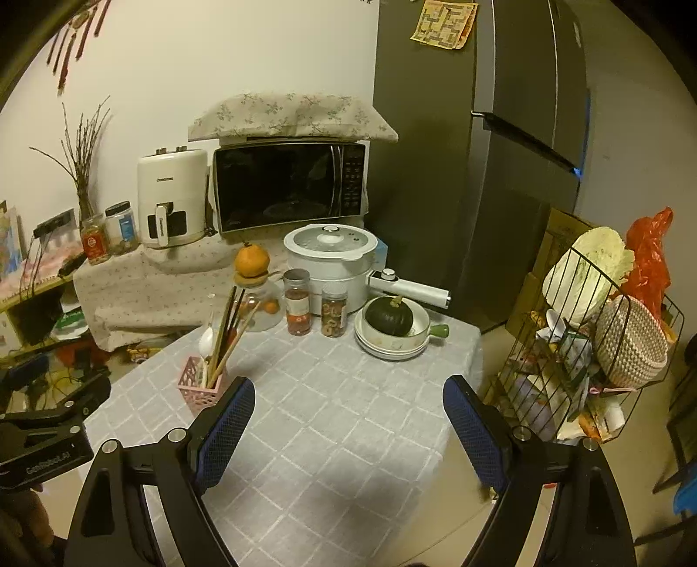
Q1. How far off is the point at <187, 494> from whoever took this picture?
A1. About 4.7cm.

Q2. Depth check: is the point at <405, 311> in front of the point at <200, 321> from the camera's point of view? (Y/N)
A2. Y.

Q3. Which is nearer to us in this shot, the point at <440, 404> or the point at <280, 492>?
A3. The point at <280, 492>.

Q4. From where this photo was taken, how far away is the point at <324, 360>?
A4. About 56.3cm.

Q5. Depth of the point at <404, 273> from the viewer?
A5. About 100.2cm.

Q6. how far between the point at <404, 273> and the point at <187, 494>
A6. About 100.2cm.

